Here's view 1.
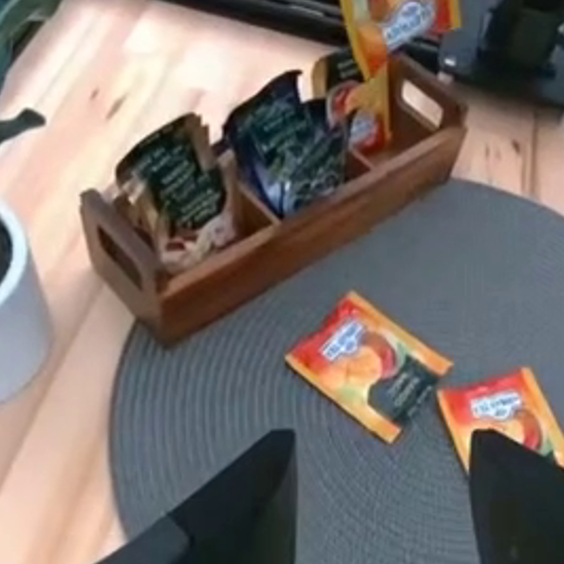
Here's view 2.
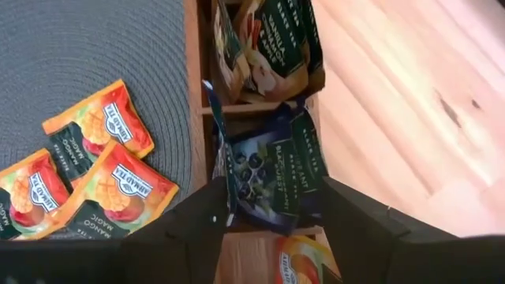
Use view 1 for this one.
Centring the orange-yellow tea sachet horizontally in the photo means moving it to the left.
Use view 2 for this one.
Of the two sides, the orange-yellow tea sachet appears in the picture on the left.
